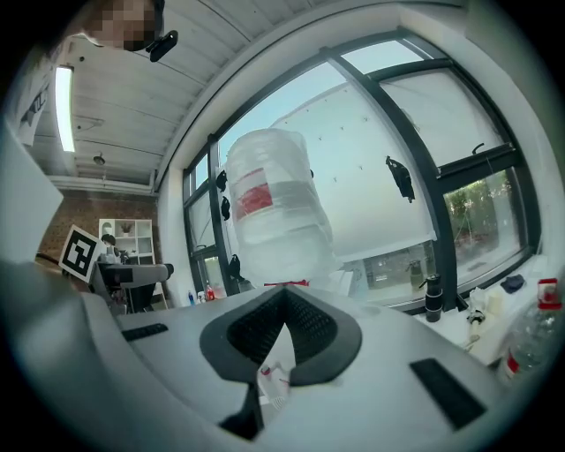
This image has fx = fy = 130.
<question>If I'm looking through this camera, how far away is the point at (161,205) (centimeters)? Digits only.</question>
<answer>213.6</answer>
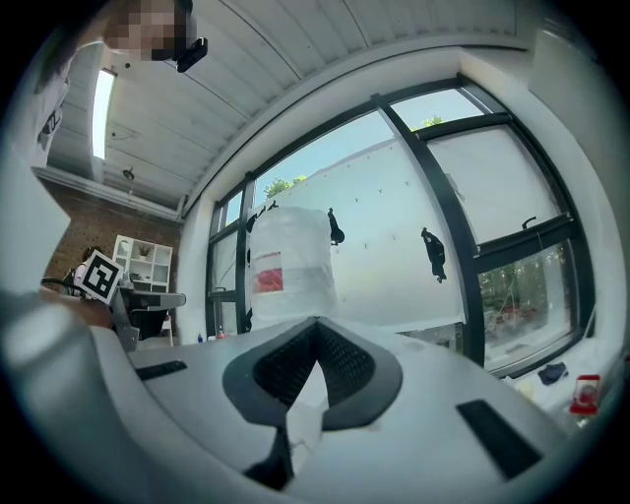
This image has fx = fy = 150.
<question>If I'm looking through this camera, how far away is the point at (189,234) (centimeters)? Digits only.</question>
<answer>206.4</answer>
